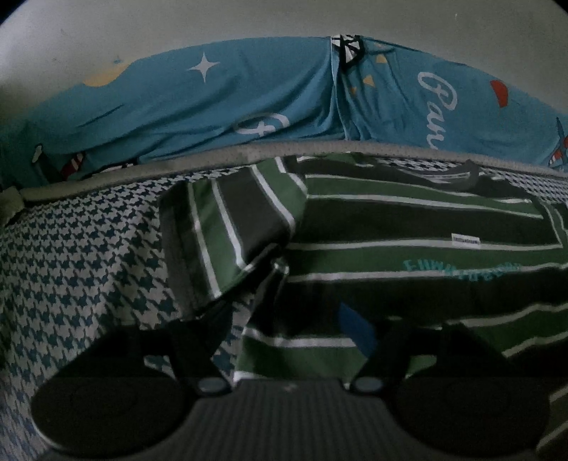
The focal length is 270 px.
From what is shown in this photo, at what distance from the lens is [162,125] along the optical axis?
31.8 centimetres

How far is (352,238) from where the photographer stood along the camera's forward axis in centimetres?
22.0

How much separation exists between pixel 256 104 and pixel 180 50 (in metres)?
0.154

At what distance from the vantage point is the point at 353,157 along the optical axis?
29.7 centimetres

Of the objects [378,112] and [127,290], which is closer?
[127,290]

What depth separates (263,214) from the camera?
235mm

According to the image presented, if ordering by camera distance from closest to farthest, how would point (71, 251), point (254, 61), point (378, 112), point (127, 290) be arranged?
point (127, 290) < point (71, 251) < point (254, 61) < point (378, 112)

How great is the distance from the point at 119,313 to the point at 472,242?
12.62 inches

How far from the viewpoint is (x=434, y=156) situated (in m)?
0.351

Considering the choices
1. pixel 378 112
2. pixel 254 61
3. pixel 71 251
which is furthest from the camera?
pixel 378 112

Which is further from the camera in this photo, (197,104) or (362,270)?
(197,104)

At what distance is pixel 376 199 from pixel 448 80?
11.51 inches

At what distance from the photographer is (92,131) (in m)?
0.300

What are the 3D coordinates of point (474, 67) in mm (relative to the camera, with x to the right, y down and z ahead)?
(346, -332, 324)

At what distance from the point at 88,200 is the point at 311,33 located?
428mm

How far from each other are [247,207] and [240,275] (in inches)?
3.42

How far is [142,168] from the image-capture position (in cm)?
32.4

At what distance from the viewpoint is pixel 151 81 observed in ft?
0.951

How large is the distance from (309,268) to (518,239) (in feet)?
0.811

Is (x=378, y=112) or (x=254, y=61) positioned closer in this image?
(x=254, y=61)

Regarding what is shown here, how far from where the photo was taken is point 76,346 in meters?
0.149

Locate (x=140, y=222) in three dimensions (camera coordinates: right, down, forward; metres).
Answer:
(-0.156, -0.023, 0.244)

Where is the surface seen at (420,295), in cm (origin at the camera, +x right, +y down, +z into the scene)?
(9.9, 3.8, 18.2)
